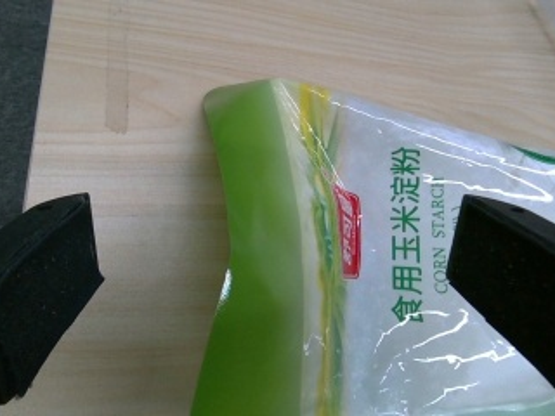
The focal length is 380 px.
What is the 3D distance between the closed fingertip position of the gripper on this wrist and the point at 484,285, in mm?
54

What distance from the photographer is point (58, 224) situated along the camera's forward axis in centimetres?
7.3

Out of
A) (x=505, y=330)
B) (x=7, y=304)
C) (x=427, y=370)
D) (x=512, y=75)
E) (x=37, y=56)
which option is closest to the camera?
(x=7, y=304)

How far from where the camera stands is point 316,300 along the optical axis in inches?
4.77

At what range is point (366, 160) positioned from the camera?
0.168 metres

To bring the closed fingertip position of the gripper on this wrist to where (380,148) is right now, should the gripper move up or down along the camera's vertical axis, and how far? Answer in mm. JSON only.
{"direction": "up", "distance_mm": 34}

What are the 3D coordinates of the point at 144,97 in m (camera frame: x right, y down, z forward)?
(-0.063, -0.052, 0.174)

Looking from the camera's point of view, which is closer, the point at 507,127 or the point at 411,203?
the point at 411,203

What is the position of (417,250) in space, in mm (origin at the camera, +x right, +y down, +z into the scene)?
(56, 17, 157)

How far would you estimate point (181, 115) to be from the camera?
0.177 metres

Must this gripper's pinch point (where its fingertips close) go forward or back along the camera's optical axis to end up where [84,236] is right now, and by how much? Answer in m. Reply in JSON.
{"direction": "back", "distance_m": 0.032}

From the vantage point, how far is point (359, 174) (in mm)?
168

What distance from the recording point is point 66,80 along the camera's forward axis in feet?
0.540

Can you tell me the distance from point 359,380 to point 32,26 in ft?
3.925

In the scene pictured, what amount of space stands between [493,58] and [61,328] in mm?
312

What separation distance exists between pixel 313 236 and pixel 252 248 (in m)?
0.022

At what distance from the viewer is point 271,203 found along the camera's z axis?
13.0 centimetres

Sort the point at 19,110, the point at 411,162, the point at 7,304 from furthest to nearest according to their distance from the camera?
the point at 19,110, the point at 411,162, the point at 7,304

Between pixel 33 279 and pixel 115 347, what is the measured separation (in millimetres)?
77

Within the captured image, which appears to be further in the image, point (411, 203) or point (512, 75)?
point (512, 75)

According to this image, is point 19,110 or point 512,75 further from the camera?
point 19,110

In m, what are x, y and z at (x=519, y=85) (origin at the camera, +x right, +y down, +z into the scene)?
(0.167, -0.085, 0.274)

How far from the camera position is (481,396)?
0.479 feet

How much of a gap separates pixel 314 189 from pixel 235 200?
0.031 meters

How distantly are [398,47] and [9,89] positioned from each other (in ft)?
3.225

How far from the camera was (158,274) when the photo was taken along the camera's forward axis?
146 mm

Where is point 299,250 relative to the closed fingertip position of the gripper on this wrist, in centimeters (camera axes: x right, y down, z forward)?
(0.6, 0.6, 1.0)
